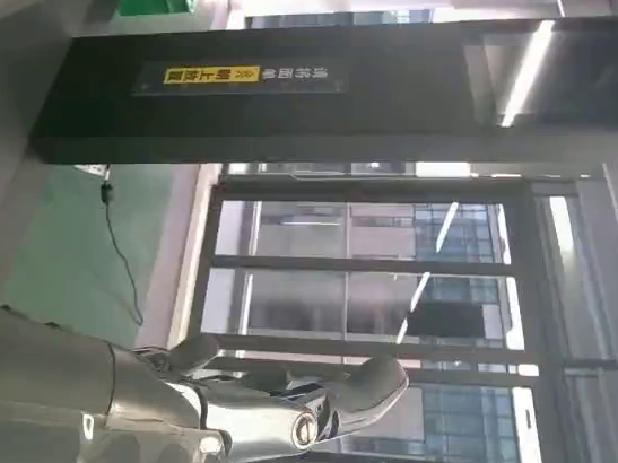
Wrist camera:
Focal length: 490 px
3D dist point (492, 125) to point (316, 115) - 14.3cm
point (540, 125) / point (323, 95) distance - 17.9cm
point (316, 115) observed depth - 42.7cm
